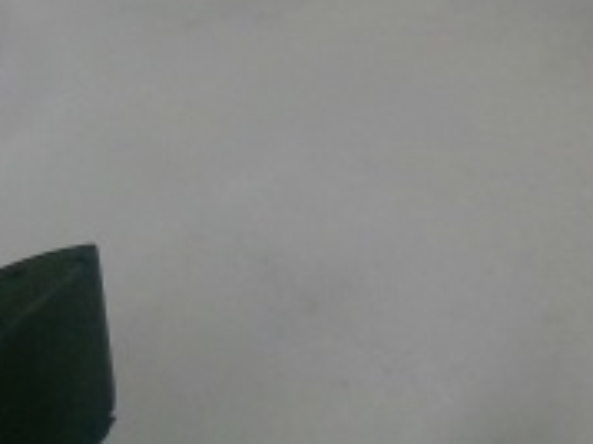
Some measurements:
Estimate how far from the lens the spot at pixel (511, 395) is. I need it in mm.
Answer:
Around 175 millimetres.
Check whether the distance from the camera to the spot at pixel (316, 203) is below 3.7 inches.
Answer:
no
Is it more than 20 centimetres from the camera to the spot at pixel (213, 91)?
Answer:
yes
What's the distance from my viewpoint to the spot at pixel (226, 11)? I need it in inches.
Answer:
Approximately 10.7 inches.
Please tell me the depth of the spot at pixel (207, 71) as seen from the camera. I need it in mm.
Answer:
Depth: 246 millimetres.
